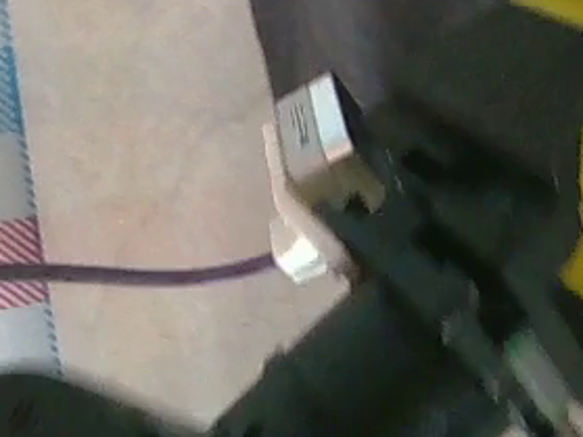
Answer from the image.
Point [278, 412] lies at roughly 207 mm from the camera.
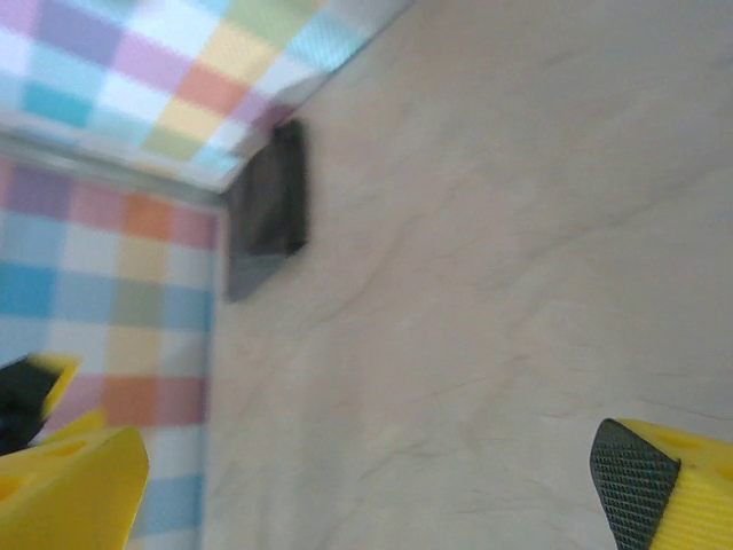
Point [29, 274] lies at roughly 730 mm from the camera.
